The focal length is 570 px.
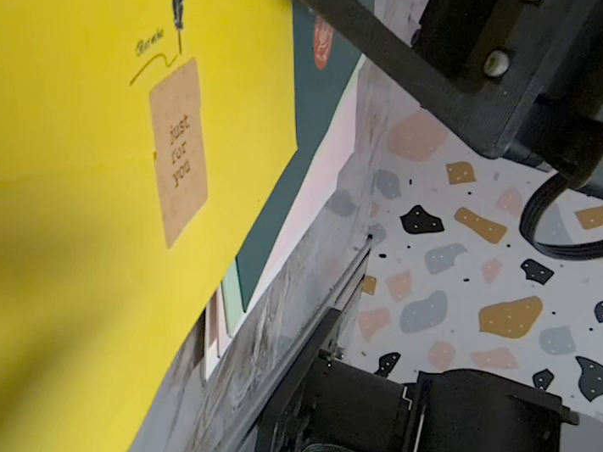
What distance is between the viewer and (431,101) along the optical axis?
0.643 ft

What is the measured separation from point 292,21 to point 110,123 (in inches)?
5.14

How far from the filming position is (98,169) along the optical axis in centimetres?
10.7

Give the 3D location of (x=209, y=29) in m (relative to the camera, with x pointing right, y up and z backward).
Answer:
(-0.024, 0.048, -0.148)

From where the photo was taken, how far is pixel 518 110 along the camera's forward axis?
0.634ft

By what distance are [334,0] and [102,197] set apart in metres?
0.11

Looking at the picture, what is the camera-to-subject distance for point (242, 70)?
0.18 meters

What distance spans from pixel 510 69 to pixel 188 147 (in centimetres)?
9.8

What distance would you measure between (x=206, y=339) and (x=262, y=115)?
79 mm

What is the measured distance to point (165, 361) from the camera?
0.17 m

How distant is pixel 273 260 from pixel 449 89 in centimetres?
12.0

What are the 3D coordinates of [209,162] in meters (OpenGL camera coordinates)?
(-0.027, 0.017, -0.167)

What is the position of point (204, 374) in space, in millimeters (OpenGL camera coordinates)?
(-38, -54, -225)

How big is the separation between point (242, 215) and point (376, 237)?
1.827 feet

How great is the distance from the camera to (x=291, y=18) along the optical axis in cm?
21.9

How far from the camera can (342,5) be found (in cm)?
18.9

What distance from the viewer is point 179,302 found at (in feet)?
0.54

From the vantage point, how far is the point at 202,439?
0.810 feet
